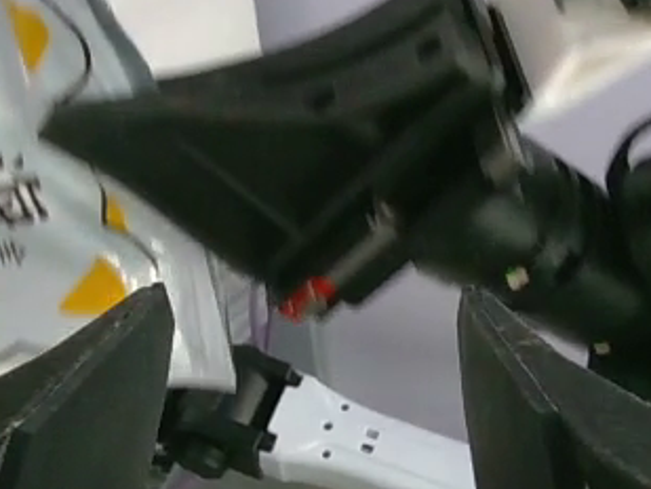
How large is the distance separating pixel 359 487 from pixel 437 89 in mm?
381

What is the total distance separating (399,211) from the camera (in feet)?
0.758

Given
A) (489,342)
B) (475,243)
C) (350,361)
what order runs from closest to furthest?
(489,342) → (475,243) → (350,361)

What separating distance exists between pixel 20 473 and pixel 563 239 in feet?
0.650

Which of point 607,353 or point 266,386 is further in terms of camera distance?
point 266,386

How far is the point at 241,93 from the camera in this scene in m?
0.229

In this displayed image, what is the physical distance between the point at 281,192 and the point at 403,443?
0.337 metres

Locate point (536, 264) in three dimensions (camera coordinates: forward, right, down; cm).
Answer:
(25.1, 6.4, 0.6)

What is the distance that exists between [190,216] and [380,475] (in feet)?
1.076

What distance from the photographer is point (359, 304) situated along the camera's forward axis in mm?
249

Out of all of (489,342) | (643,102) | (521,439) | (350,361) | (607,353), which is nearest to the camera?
(521,439)

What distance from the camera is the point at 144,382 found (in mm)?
130

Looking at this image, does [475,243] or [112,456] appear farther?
[475,243]

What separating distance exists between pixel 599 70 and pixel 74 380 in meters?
0.158

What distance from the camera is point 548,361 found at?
10.8 cm

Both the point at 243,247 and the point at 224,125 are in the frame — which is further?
the point at 243,247

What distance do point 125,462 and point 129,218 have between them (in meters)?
0.140

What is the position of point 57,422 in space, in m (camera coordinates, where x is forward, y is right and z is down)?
(0.092, -0.029, 0.019)

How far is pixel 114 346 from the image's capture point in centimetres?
11.4

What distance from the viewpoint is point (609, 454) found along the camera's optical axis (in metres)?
0.077

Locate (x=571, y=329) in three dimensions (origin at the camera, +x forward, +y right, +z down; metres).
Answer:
(0.278, 0.083, 0.029)

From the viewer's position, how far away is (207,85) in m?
0.232

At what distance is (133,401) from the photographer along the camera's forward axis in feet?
0.408
